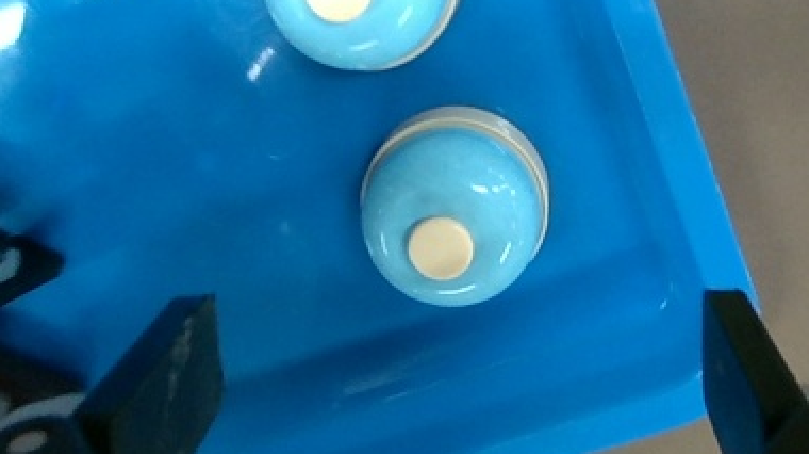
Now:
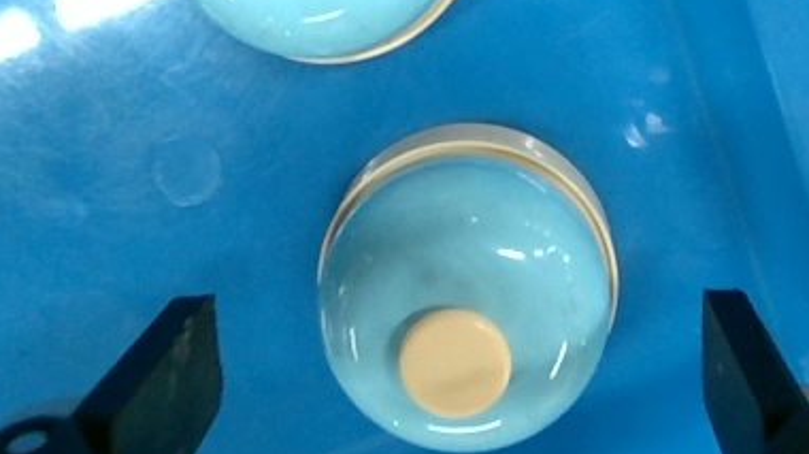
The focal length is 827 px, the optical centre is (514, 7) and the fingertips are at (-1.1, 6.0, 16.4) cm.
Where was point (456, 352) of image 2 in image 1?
[441, 244]
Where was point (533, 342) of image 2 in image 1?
[487, 237]
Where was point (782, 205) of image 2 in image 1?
[642, 154]
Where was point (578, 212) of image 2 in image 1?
[518, 161]
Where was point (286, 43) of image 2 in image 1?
[340, 61]
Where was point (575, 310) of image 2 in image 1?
[515, 220]
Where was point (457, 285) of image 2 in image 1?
[442, 203]
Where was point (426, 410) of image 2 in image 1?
[425, 277]
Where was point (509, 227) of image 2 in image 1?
[476, 170]
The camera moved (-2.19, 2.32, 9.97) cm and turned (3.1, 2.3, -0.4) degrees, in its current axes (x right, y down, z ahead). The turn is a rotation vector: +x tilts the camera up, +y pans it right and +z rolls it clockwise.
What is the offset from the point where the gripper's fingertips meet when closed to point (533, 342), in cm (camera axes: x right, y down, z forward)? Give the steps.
In image 1: (487, 237)
Lens distortion: small
With the camera's turn undone = (487, 237) rotated by (-3.1, -2.3, 0.4) degrees = (451, 286)
Shift in x = 451 - 533 = -82 px
Pixels from centre = 451 - 514 = -63 px
Depth = (focal length · move right - pixels from centre · move ahead) / shift = (827 · (-2.19) - (-63) · 9.97) / (-82) = (-1811.13 - (-628.11)) / (-82) = -1183.02 / (-82) = 14.4 cm
Right of the camera = (x - centre x) · depth / focal length = (533 - 514) · 14.4 / 827 = 0.3 cm
Down from the camera = (y - centre y) · depth / focal length = (342 - 7) · 14.4 / 827 = 5.8 cm
From the fingertips = (right, down, depth) - fingertips = (0.3, 5.8, 14.4) - (-1.1, 6.0, 16.4) = (1.4, -0.2, -2.0) cm
Between the fingers? yes
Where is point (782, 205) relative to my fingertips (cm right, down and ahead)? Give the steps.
In image 1: (642, 154)
Lens distortion: small
With the camera's turn undone = (642, 154) rotated by (-3.1, -2.3, 0.4) degrees = (608, 201)
Shift in x = 608 - 782 = -174 px
Pixels from centre = 608 - 514 = 94 px
Depth = (focal length · move right - pixels from centre · move ahead) / shift = (827 · (-2.19) - 94 · 9.97) / (-174) = (-1811.13 - 937.18) / (-174) = -2748.31 / (-174) = 15.8 cm
Right of the camera = (x - centre x) · depth / focal length = (782 - 514) · 15.8 / 827 = 5.1 cm
Down from the camera = (y - centre y) · depth / focal length = (205 - 7) · 15.8 / 827 = 3.8 cm
From the fingertips = (right, down, depth) - fingertips = (5.1, 3.8, 15.8) - (-1.1, 6.0, 16.4) = (6.2, -2.2, -0.6) cm
Between the fingers? no
